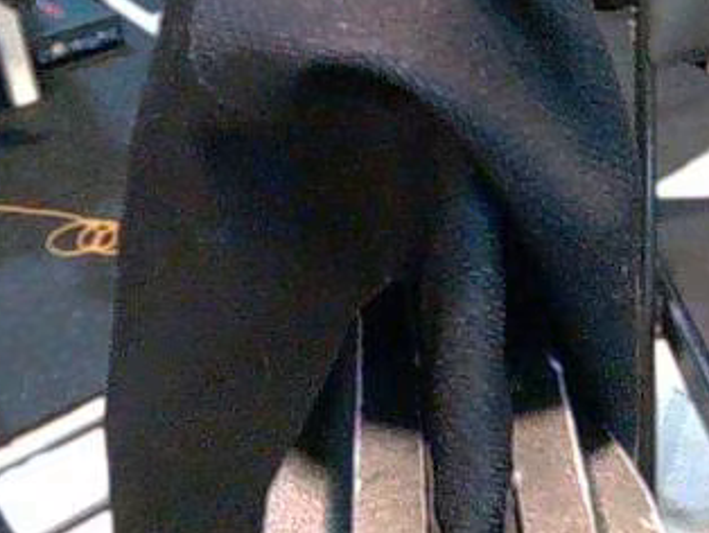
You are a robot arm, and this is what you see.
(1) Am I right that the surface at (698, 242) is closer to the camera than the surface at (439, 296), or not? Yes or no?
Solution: No
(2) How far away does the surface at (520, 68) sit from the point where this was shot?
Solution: 8.3 cm
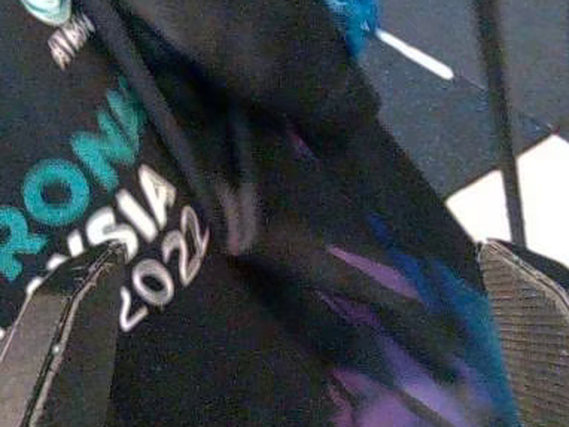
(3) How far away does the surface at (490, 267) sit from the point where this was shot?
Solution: 11.4 cm
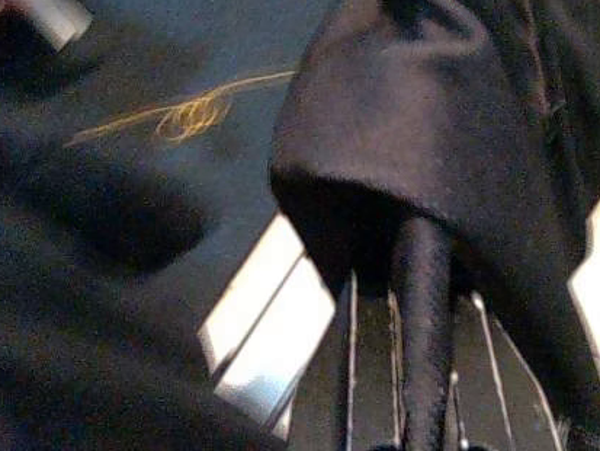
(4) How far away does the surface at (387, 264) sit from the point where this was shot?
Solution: 8.8 cm
